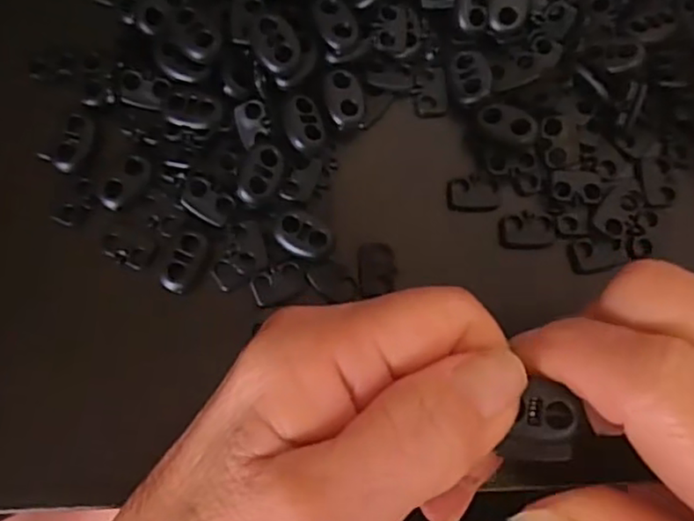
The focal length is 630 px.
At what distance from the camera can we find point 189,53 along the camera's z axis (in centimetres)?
20.8

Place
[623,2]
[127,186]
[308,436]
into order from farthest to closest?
[623,2]
[127,186]
[308,436]

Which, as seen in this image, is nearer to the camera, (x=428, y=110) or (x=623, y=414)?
(x=623, y=414)

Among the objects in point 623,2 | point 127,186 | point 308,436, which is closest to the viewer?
point 308,436

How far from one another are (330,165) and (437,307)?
9.1 cm

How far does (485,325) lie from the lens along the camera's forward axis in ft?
0.484

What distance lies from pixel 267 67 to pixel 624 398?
145 millimetres

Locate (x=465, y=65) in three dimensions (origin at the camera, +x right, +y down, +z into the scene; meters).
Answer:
(0.041, -0.068, 0.225)

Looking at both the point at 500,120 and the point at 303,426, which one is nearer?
the point at 303,426

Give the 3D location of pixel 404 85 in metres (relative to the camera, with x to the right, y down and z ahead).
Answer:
(0.020, -0.061, 0.224)

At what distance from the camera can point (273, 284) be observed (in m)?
0.208

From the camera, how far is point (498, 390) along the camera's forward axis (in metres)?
0.138

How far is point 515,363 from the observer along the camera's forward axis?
0.467 feet

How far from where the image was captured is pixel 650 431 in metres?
0.130

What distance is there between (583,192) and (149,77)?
0.154 metres

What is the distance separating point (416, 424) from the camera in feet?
0.410

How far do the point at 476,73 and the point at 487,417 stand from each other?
0.429 feet

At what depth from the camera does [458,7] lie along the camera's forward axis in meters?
0.225

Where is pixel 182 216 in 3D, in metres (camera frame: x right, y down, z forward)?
(-0.056, -0.015, 0.211)

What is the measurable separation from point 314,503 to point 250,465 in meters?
0.016

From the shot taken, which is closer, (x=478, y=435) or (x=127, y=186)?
(x=478, y=435)

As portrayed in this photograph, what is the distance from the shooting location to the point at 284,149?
0.697ft

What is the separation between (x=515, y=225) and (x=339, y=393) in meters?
0.113
